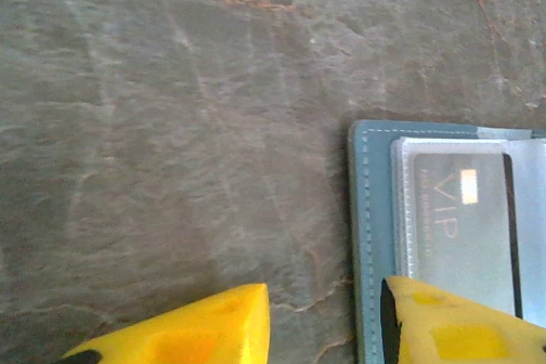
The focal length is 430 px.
> Test item: indicate whether the grey VIP credit card is located left or right of the gripper. Tell me briefly.
The grey VIP credit card? right.
> how far do the fingers have to go forward to get to the grey VIP credit card
Measure in mm. No need to be exact. Tell me briefly.
Approximately 42 mm.
